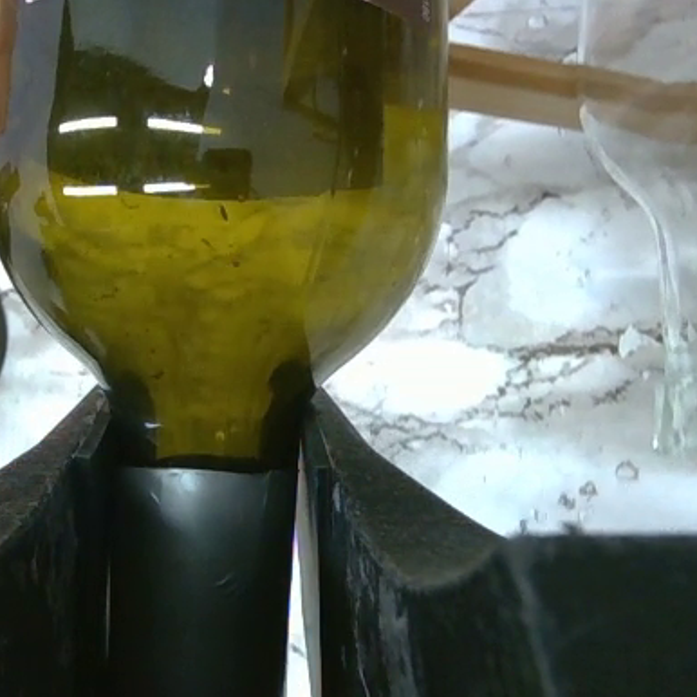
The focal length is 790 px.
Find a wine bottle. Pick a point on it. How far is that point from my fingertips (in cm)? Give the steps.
Where the fingertips would meet: pixel (216, 401), depth ≈ 14.9 cm
Wine bottle: pixel (215, 224), depth ≈ 9.8 cm
Ahead = object depth − fingertip depth = 9.8 − 14.9 = -5.1 cm
Right of the fingertips ≈ 0.2 cm
Down from the fingertips ≈ -2.8 cm
Total distance = √(ahead² + right² + down²) = √((-5.1)² + 0.2² + (-2.8)²) = 5.8 cm
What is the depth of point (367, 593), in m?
0.067
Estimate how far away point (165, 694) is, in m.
0.104
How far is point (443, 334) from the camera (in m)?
0.258
